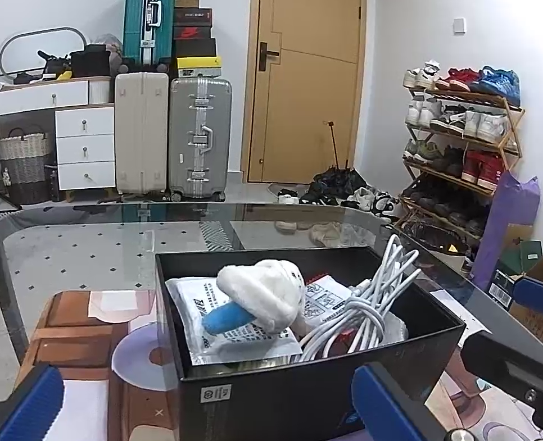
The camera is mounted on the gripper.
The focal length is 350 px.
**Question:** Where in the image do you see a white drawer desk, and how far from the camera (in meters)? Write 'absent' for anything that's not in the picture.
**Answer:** column 64, row 132, 1.63 meters

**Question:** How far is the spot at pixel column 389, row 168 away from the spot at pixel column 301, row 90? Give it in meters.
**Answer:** ~0.85 meters

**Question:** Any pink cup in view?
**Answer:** no

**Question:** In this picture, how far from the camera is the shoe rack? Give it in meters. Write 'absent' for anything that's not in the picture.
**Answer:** ~1.63 meters

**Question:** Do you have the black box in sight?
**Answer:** yes

